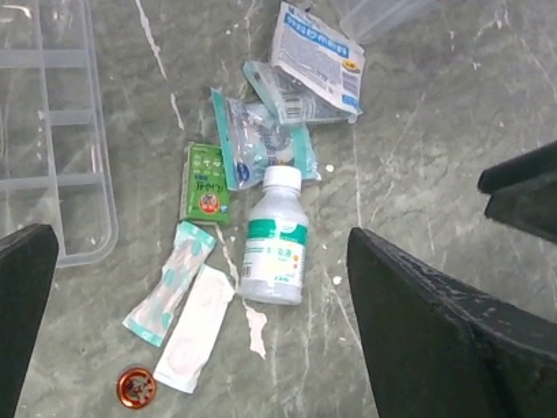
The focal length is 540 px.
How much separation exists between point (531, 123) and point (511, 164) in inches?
12.60

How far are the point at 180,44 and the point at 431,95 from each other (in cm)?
25.8

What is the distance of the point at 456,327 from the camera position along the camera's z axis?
0.280 ft

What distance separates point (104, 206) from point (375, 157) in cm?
24.7

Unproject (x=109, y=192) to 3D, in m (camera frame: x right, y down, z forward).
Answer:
(-0.119, -0.011, 0.366)

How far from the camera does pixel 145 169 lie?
390mm

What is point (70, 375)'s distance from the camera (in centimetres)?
34.2

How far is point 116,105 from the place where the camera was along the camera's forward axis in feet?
1.28

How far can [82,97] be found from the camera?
377 millimetres

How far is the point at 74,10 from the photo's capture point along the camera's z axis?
1.263 ft

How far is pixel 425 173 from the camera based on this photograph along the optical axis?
515 millimetres

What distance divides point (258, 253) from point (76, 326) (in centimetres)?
13.3

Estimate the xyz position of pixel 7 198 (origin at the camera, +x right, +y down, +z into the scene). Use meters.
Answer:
(-0.183, -0.007, 0.342)

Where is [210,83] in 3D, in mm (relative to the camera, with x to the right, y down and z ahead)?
(-56, -103, 428)

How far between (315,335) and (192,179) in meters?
0.16

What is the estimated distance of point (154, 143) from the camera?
397 millimetres

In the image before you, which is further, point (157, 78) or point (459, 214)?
point (459, 214)

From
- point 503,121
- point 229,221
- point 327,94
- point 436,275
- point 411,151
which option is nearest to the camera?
point 436,275

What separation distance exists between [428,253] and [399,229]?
0.119 ft

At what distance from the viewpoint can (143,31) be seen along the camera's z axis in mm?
410

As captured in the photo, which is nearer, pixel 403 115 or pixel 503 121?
pixel 403 115

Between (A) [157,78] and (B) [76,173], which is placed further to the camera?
(A) [157,78]

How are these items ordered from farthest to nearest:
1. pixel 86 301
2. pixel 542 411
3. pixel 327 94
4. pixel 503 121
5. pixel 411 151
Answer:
1. pixel 503 121
2. pixel 411 151
3. pixel 327 94
4. pixel 86 301
5. pixel 542 411
